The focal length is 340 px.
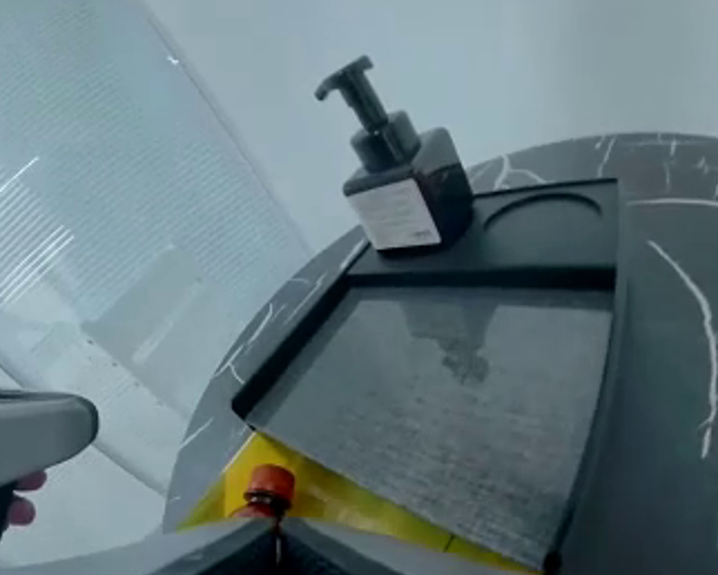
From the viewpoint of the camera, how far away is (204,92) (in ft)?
3.198

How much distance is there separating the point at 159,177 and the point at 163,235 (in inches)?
7.39

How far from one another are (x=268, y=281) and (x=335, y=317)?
3.275 feet

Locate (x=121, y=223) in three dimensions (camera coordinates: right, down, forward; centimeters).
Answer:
(-72.7, -22.9, 90.1)

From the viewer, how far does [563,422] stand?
5.18 inches

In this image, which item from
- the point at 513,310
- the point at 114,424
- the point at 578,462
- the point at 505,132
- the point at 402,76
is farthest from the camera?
the point at 114,424

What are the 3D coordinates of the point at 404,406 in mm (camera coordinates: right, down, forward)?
(26, 63, 175)

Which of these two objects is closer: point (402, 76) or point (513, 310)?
point (513, 310)

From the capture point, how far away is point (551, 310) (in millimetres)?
184

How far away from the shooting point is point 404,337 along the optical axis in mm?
221

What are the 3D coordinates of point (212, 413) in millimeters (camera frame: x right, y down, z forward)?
(-164, 142, 339)

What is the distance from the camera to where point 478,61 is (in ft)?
2.032

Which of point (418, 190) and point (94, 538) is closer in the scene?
point (418, 190)

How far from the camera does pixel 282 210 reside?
1203 millimetres

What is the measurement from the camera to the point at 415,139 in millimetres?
242

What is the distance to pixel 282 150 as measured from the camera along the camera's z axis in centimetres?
114.8

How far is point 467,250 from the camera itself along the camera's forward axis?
0.244 meters

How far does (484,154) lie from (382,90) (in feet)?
0.983

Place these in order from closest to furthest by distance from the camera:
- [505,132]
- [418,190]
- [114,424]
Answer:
[418,190], [505,132], [114,424]

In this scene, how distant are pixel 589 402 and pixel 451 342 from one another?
84mm

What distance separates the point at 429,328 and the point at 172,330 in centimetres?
70.4

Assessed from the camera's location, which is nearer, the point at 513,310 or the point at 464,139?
the point at 513,310

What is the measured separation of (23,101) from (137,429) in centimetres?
119.0
